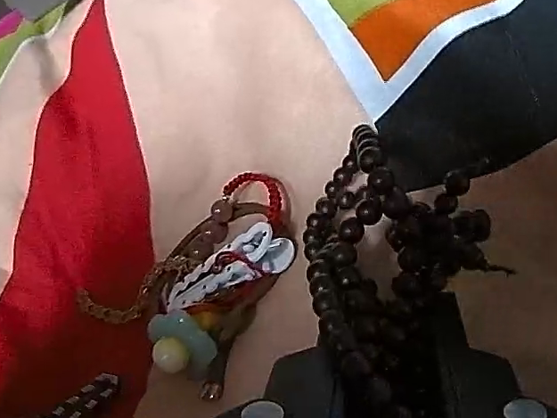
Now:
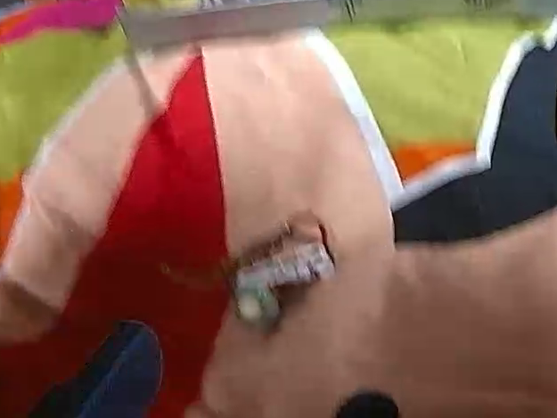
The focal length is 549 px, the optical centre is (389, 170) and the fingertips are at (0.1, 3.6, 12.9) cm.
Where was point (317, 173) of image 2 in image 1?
[258, 105]
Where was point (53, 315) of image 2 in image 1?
out of view
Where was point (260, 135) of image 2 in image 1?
[178, 76]
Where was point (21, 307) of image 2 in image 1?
out of view
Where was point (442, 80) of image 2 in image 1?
out of view
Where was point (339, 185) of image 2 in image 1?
[291, 114]
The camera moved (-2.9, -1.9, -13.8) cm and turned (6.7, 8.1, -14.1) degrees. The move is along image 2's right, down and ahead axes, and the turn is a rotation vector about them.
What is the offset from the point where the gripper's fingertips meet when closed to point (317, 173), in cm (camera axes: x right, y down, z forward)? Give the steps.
In image 1: (258, 105)
Lens distortion: small
Without the rotation = (258, 105) rotated by (-6.7, -8.1, 14.1) degrees = (188, 127)
Parallax in x = 188 − 317 = -129 px
Pixels from centre = 188 − 389 = -201 px
Depth = (focal length × move right − pixels from centre × move ahead) / parallax = (549 × (-2.9) − (-201) × (-13.8)) / (-129) = (-1592.1 − 2773.8) / (-129) = -4365.9 / (-129) = 33.8 cm
Right of the camera = (x − centre x) × depth / focal length = (317 − 389) × 33.8 / 549 = -4.4 cm
Down from the camera = (y − centre y) × depth / focal length = (173 − 170) × 33.8 / 549 = 0.2 cm
Offset = (right, down, depth) − fingertips = (-4.4, 0.2, 33.8) − (0.1, 3.6, 12.9) = (-4.5, -3.4, 20.9) cm
Between the fingers? no
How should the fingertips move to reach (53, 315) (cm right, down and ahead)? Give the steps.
In image 1: out of view, so can't triangulate
Depth by eye ≈ 27.5 cm
Right of the camera ≈ -20.0 cm
Down from the camera ≈ 8.7 cm
Offset = (right, down, depth) − fingertips = (-20.0, 8.7, 27.5) − (0.1, 3.6, 12.9) = (-20.1, 5.1, 14.6) cm
Between the fingers? no
